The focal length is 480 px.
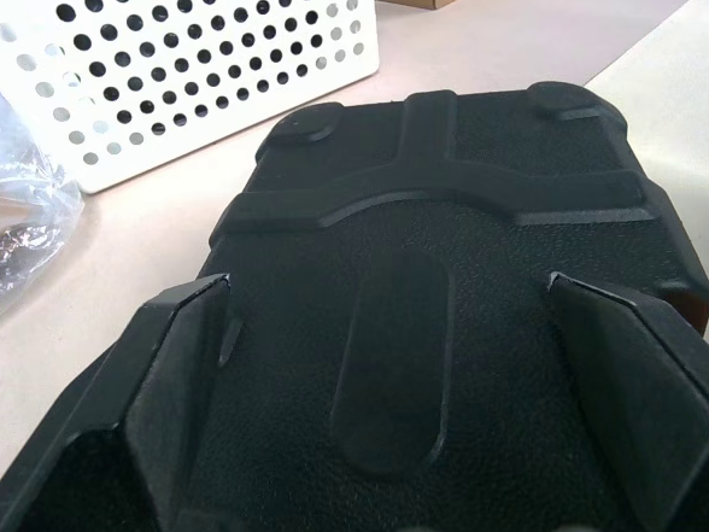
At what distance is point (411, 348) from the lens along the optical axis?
10.0 cm

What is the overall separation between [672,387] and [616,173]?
0.274ft

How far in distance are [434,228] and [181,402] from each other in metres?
0.081

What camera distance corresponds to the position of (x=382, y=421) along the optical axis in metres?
0.090

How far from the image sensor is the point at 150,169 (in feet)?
1.001

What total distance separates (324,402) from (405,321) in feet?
0.082

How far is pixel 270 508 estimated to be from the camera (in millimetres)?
82

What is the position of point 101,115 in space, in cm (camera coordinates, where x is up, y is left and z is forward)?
(8.7, 14.6, 27.0)

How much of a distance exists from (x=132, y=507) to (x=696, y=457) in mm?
75

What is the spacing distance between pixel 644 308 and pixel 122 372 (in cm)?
8.0

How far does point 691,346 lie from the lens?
2.67 inches

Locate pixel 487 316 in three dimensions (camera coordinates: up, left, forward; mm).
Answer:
(-11, -29, 102)

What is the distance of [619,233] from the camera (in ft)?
0.381

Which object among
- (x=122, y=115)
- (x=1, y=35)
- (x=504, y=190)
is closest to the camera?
(x=504, y=190)

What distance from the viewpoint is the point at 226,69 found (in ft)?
0.951

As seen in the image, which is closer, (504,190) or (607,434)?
(607,434)

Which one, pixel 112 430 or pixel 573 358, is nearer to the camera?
pixel 112 430

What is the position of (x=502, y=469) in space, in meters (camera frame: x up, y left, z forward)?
(-0.035, -0.025, 0.081)

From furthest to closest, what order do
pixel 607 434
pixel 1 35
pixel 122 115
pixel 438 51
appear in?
pixel 438 51
pixel 122 115
pixel 1 35
pixel 607 434

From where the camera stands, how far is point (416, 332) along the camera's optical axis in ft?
0.336

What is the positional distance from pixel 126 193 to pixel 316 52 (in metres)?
0.152

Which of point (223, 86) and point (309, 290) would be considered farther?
point (223, 86)

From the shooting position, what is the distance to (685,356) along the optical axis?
0.066 meters
